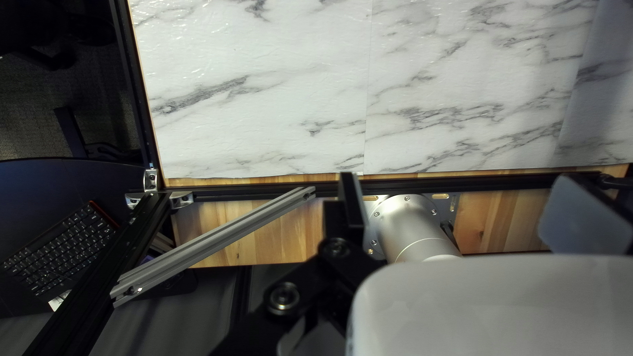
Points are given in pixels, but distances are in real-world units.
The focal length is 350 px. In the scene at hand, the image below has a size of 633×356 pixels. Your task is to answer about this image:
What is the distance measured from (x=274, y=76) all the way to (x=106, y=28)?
1.009 meters

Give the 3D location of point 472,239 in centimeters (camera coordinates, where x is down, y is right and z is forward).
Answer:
(10.8, 29.0, 61.7)

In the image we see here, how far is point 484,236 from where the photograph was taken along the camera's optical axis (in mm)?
616

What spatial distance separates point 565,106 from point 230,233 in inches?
20.80

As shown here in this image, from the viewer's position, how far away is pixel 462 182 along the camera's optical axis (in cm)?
56.2

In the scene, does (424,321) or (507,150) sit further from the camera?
(507,150)

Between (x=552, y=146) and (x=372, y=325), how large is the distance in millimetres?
625

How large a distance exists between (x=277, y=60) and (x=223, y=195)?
21.9 centimetres

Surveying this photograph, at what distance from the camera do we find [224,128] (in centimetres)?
50.2

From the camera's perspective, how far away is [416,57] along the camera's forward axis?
481mm

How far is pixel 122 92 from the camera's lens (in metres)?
1.309

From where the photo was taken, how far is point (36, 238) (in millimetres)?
758

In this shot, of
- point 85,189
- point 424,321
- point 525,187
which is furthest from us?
point 85,189

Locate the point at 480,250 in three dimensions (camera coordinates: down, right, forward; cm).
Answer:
(13.0, 31.0, 62.8)

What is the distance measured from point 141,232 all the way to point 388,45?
402 mm

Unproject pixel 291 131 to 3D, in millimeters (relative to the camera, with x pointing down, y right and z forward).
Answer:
(-70, -25, 511)

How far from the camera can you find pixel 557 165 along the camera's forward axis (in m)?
0.572

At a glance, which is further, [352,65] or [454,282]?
[352,65]

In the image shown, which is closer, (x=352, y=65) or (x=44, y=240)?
(x=352, y=65)

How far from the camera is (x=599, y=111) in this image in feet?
1.762

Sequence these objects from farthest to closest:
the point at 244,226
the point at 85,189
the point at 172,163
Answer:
the point at 85,189, the point at 172,163, the point at 244,226

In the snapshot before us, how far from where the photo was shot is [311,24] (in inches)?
17.83

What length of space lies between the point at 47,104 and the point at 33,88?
0.219ft
